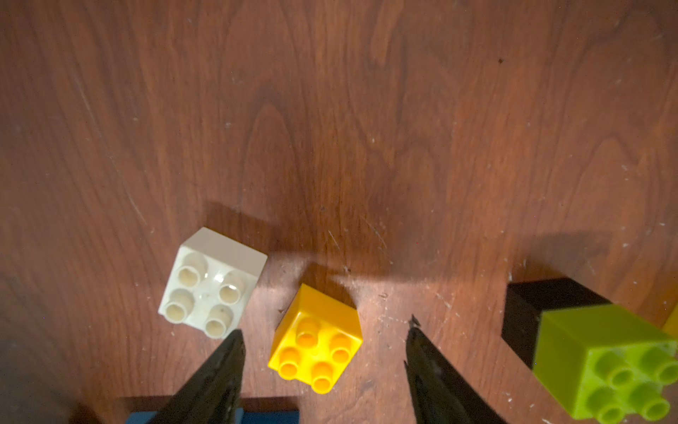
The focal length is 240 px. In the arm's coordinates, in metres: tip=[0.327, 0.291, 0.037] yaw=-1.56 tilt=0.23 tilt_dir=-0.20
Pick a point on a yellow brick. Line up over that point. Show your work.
Yellow brick: at (319, 341)
Going straight down, the gripper lands at: (332, 332)
Offset right in the picture ≈ -0.006 m
Offset up in the picture ≈ -0.004 m
Picture right, in the arm's axes = (cos(yaw), sin(yaw)) = (cos(-1.56), sin(-1.56)) = (0.011, -1.000)
Picture up, in the arm's axes = (-sin(yaw), cos(yaw)) = (1.000, 0.011)
Move = offset right × picture right + offset up × picture up = -0.006 × (0.011, -1.000) + (-0.004) × (1.000, 0.011) = (-0.004, 0.006) m
New position = tip + move = (0.327, 0.291) + (-0.004, 0.006) = (0.323, 0.297) m
Distance to move = √((-0.004)² + 0.006²) = 0.007 m
Lined up before moving (within 0.02 m)? 0.007 < 0.02, so yes
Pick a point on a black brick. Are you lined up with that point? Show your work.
Black brick: at (531, 308)
Going straight down, the gripper lands at: (332, 332)
Offset right in the picture ≈ 0.089 m
Offset up in the picture ≈ 0.007 m
Picture right, in the arm's axes = (cos(yaw), sin(yaw)) = (cos(-1.56), sin(-1.56)) = (0.011, -1.000)
Picture up, in the arm's axes = (-sin(yaw), cos(yaw)) = (1.000, 0.011)
Move = offset right × picture right + offset up × picture up = 0.089 × (0.011, -1.000) + 0.007 × (1.000, 0.011) = (0.008, -0.089) m
New position = tip + move = (0.327, 0.291) + (0.008, -0.089) = (0.335, 0.202) m
Distance to move = √(0.008² + (-0.089)²) = 0.089 m
Lined up (within 0.02 m)? 0.089 ≥ 0.02, so no
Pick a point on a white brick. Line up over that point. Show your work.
White brick: at (213, 279)
Going straight down, the gripper lands at: (332, 332)
Offset right in the picture ≈ -0.048 m
Offset up in the picture ≈ 0.025 m
Picture right, in the arm's axes = (cos(yaw), sin(yaw)) = (cos(-1.56), sin(-1.56)) = (0.011, -1.000)
Picture up, in the arm's axes = (-sin(yaw), cos(yaw)) = (1.000, 0.011)
Move = offset right × picture right + offset up × picture up = -0.048 × (0.011, -1.000) + 0.025 × (1.000, 0.011) = (0.024, 0.048) m
New position = tip + move = (0.327, 0.291) + (0.024, 0.048) = (0.351, 0.339) m
Distance to move = √(0.024² + 0.048²) = 0.054 m
Lined up before moving (within 0.02 m)? 0.054 ≥ 0.02, so no
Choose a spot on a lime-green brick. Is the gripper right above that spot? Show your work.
Lime-green brick: at (605, 359)
Going straight down, the gripper lands at: (332, 332)
Offset right in the picture ≈ 0.096 m
Offset up in the picture ≈ 0.004 m
Picture right, in the arm's axes = (cos(yaw), sin(yaw)) = (cos(-1.56), sin(-1.56)) = (0.011, -1.000)
Picture up, in the arm's axes = (-sin(yaw), cos(yaw)) = (1.000, 0.011)
Move = offset right × picture right + offset up × picture up = 0.096 × (0.011, -1.000) + 0.004 × (1.000, 0.011) = (0.005, -0.096) m
New position = tip + move = (0.327, 0.291) + (0.005, -0.096) = (0.332, 0.195) m
Distance to move = √(0.005² + (-0.096)²) = 0.096 m
Lined up (within 0.02 m)? 0.096 ≥ 0.02, so no
